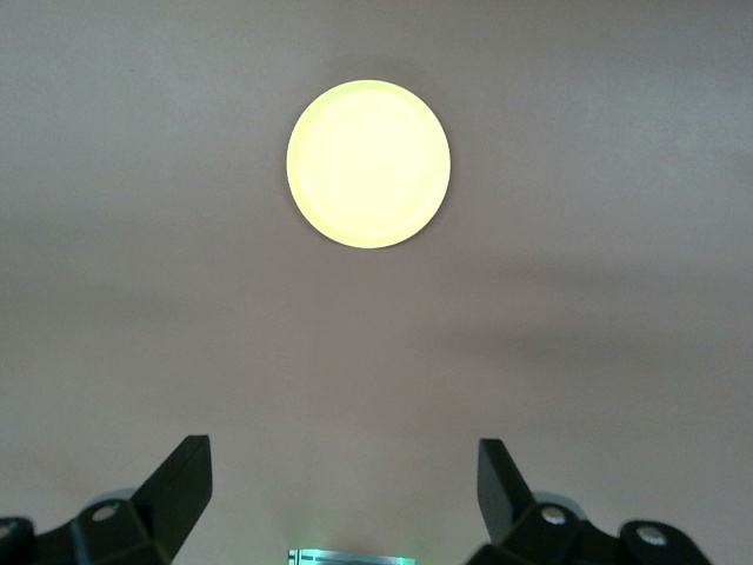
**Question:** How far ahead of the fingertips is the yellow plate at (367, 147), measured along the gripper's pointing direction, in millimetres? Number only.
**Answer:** 377

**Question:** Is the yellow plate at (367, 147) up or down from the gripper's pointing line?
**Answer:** up

